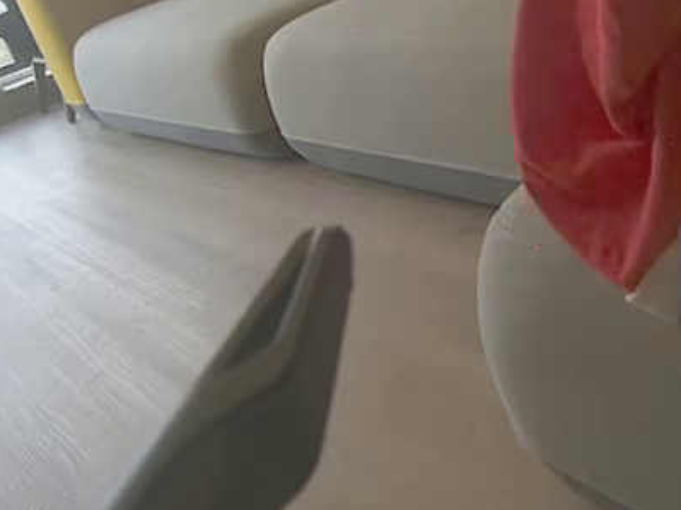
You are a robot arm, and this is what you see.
the point at x=84, y=362 distance to camera: 1.50 m.
the point at x=4, y=229 → the point at x=84, y=362 length: 0.93 m.
measured depth of the point at x=43, y=461: 1.27 m.
the point at x=499, y=439 camera distance: 0.96 m.
nearer to lens (the point at x=4, y=229 / the point at x=548, y=256): The point at x=548, y=256.
the point at x=222, y=198 z distance from camera: 1.97 m.
